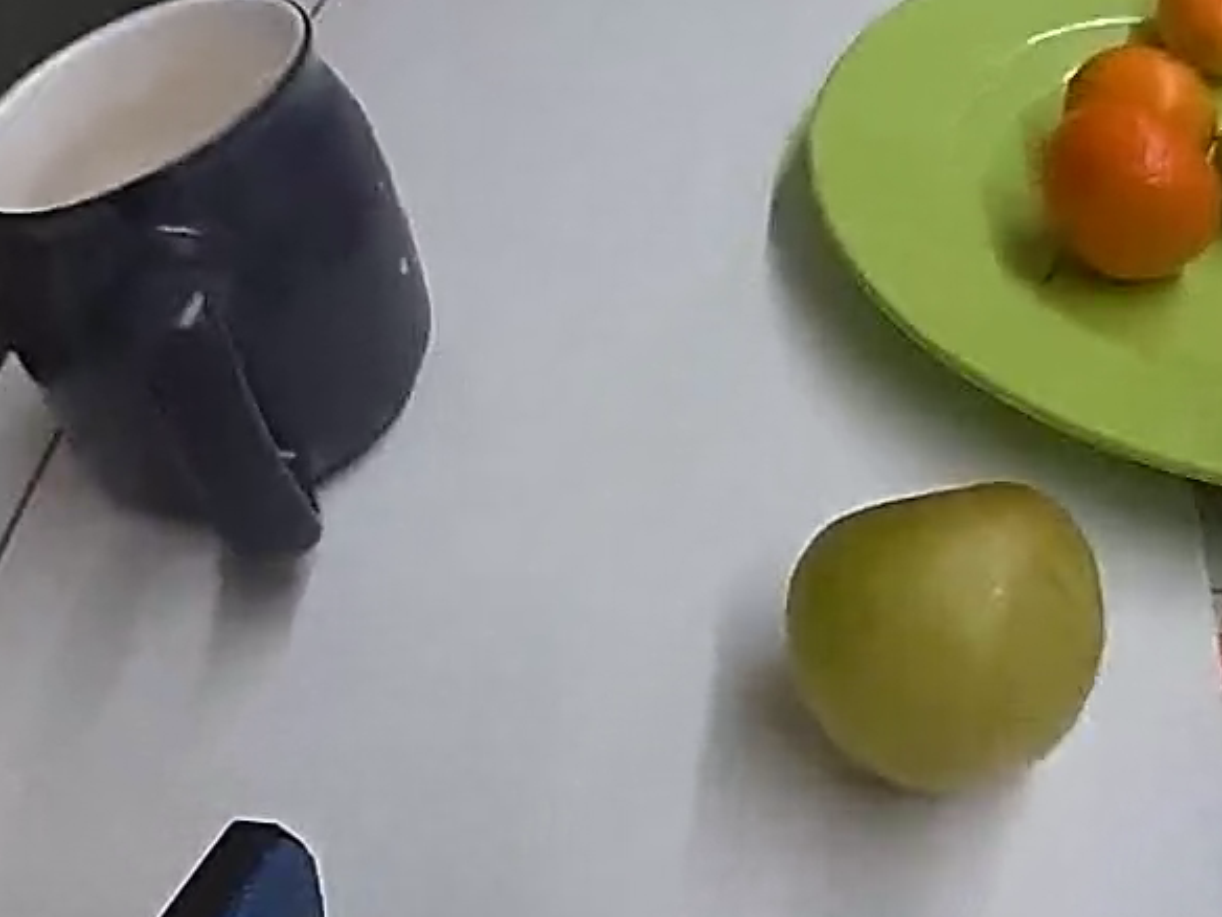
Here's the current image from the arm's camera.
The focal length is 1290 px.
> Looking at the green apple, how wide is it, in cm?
About 4.8 cm.
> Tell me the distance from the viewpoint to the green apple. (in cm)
About 17.8 cm.
